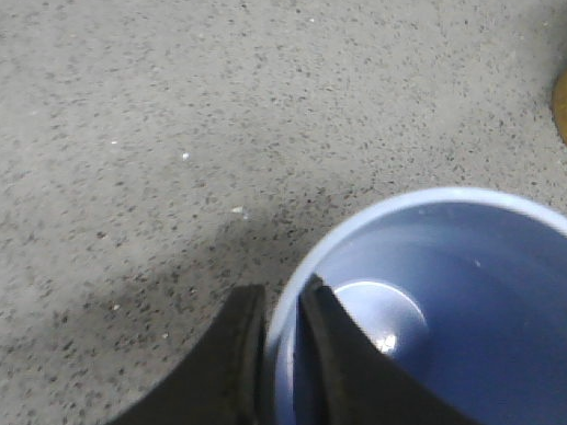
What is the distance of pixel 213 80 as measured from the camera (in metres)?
0.264

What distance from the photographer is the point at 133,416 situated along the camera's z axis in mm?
71

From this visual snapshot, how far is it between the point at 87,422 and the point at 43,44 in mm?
171

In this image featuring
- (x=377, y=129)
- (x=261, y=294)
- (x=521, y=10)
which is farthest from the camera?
(x=521, y=10)

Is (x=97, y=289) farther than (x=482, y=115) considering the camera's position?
No

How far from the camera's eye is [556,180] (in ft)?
0.919

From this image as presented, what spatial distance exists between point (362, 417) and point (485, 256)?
0.095 meters

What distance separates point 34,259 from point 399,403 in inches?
7.61

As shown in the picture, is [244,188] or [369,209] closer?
[369,209]

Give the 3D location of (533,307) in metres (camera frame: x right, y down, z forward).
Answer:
(0.068, 0.026, 0.149)

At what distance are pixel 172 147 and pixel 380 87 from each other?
112 millimetres

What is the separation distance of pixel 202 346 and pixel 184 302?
143 mm

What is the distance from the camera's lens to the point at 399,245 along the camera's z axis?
6.60 inches

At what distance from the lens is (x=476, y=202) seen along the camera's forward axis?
0.127 meters

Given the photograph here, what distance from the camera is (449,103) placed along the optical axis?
0.284 meters

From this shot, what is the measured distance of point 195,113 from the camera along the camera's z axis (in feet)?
0.845

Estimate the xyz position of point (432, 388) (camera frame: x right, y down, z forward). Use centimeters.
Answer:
(5.0, 5.9, 18.4)

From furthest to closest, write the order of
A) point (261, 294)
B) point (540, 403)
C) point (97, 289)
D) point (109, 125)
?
point (109, 125)
point (97, 289)
point (540, 403)
point (261, 294)

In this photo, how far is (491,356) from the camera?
16.5 centimetres

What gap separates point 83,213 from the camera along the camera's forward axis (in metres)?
0.234

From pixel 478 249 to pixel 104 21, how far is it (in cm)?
21.0

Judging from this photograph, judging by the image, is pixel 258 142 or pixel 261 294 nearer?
pixel 261 294

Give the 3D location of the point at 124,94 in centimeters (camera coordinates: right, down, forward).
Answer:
(-7.5, -5.6, 25.4)
